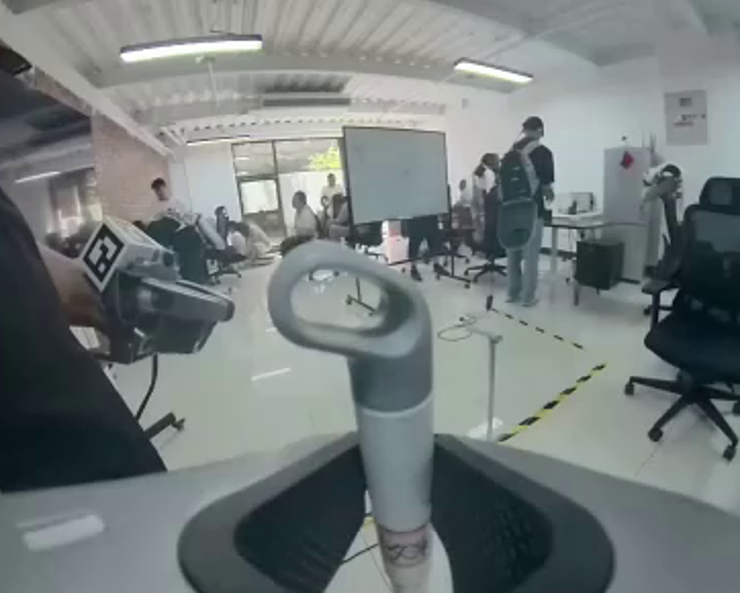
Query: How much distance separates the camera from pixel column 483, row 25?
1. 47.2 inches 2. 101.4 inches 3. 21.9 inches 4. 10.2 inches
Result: 2
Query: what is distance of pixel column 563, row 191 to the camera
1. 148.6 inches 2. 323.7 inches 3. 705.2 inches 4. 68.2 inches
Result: 1
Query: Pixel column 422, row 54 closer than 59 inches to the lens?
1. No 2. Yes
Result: 1
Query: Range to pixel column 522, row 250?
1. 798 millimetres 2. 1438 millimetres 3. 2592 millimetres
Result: 3
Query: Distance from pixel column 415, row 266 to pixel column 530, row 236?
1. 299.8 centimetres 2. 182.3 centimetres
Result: 2
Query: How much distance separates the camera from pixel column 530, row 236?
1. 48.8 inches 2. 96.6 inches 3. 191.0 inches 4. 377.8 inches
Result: 2
